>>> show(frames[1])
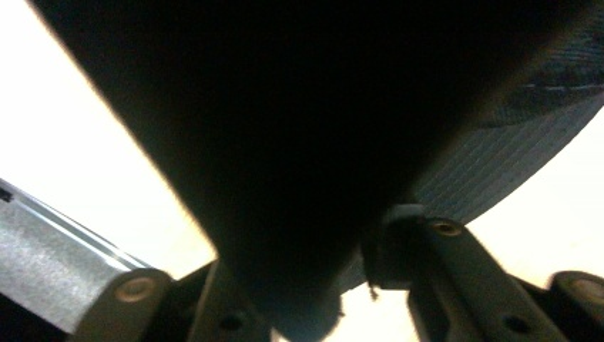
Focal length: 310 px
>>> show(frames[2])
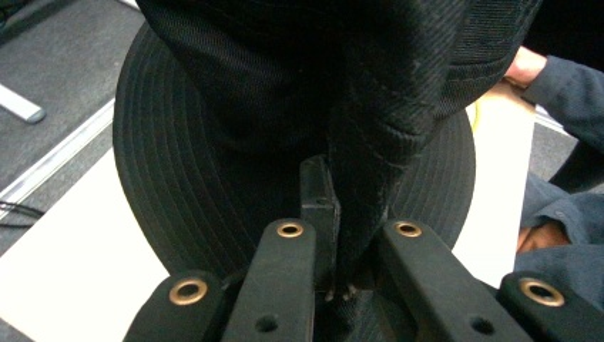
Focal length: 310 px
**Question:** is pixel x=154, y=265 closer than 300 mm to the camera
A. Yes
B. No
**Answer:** B.

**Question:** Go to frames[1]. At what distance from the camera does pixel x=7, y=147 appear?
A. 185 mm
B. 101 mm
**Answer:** A.

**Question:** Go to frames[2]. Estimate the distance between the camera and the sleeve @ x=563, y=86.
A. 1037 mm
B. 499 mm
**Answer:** B.

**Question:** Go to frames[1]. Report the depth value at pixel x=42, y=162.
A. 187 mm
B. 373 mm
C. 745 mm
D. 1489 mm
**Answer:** A.

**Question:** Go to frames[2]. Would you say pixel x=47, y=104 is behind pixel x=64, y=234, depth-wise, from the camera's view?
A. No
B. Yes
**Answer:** B.

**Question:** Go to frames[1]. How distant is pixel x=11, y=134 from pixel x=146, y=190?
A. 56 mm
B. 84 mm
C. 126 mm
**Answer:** B.

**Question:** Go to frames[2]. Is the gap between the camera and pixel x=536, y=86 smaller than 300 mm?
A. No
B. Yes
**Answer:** A.

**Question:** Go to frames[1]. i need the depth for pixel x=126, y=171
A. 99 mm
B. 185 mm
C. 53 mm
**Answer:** B.

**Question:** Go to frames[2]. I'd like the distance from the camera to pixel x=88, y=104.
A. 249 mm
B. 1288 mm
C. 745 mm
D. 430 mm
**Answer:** B.

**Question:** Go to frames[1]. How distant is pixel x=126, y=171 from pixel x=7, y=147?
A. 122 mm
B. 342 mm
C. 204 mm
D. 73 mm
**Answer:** D.

